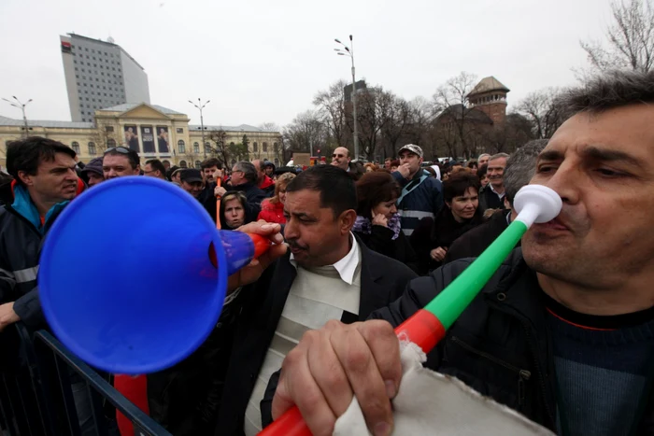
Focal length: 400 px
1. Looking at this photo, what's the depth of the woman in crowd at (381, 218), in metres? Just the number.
2.64
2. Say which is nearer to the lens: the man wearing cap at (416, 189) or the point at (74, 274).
point at (74, 274)
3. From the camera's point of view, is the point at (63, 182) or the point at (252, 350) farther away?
point at (63, 182)
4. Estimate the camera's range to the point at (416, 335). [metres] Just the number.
0.87
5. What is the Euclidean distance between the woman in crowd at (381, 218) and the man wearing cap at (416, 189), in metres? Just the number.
1.08
